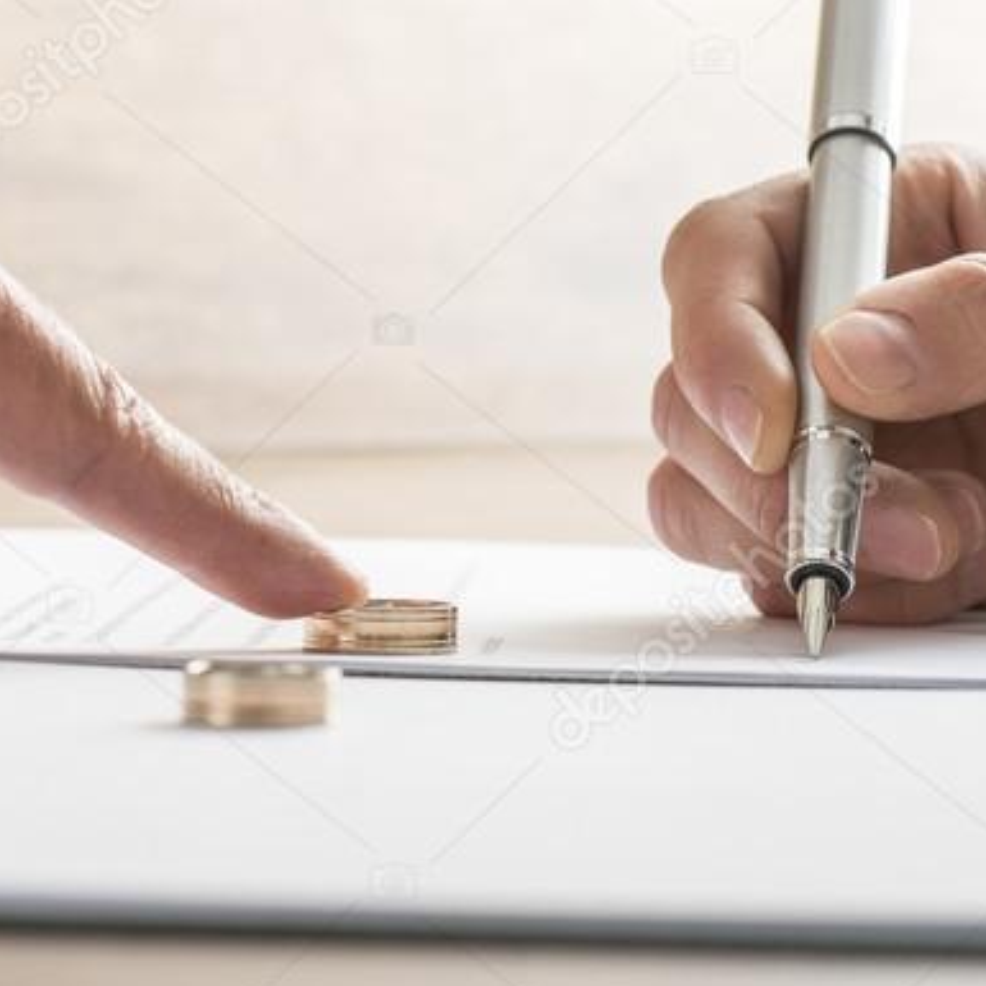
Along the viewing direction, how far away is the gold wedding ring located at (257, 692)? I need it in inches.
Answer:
20.5 in.
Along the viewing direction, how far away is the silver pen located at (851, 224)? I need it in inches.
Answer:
25.9 in.
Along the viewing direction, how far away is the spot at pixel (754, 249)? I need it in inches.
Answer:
26.4 in.
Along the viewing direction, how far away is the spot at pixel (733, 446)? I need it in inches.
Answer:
25.7 in.
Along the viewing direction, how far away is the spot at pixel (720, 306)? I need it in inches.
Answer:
25.9 in.
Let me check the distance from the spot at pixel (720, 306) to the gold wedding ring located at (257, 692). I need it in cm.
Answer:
16.5 cm.
